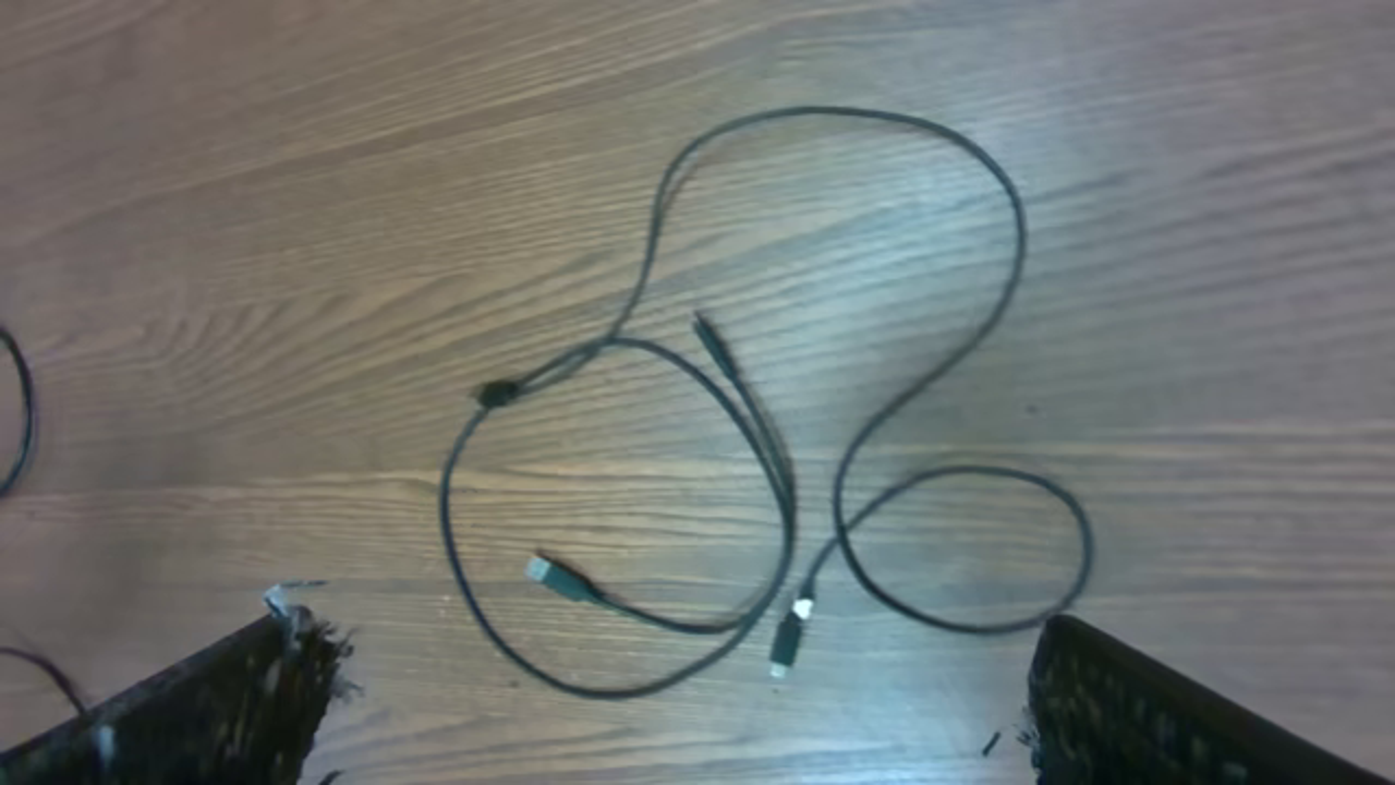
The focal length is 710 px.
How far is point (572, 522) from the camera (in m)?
0.423
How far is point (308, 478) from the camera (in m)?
0.481
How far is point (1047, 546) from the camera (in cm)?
34.5
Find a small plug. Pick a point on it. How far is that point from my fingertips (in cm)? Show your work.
Where the fingertips would meet: pixel (689, 648), depth ~ 9.5 cm
Small plug: pixel (550, 570), depth ~ 42.2 cm
Ahead = object depth - fingertip depth = 42.2 - 9.5 = 32.7 cm
Right of the fingertips ~ -8.4 cm
Down from the fingertips ~ 7.3 cm
Distance = sqrt(ahead**2 + right**2 + down**2) = sqrt(32.7**2 + (-8.4)**2 + 7.3**2) = 34.5 cm
